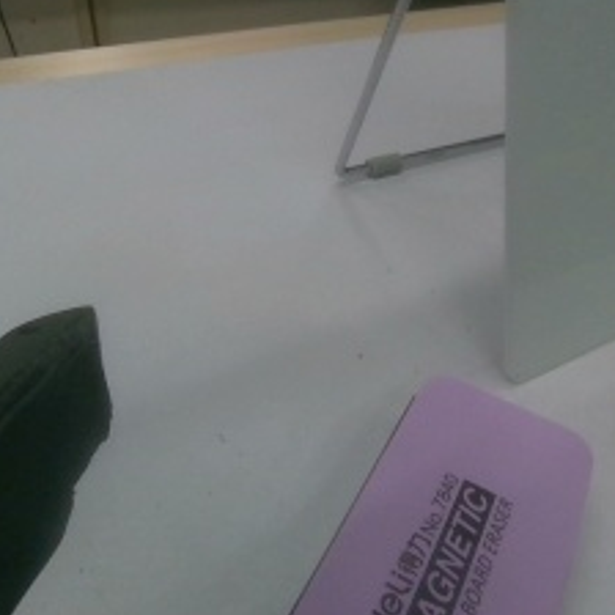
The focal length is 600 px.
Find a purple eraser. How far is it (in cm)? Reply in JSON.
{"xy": [454, 547], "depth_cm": 14.1}
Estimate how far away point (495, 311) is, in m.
0.248
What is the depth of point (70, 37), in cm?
137.4
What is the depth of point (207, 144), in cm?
33.5
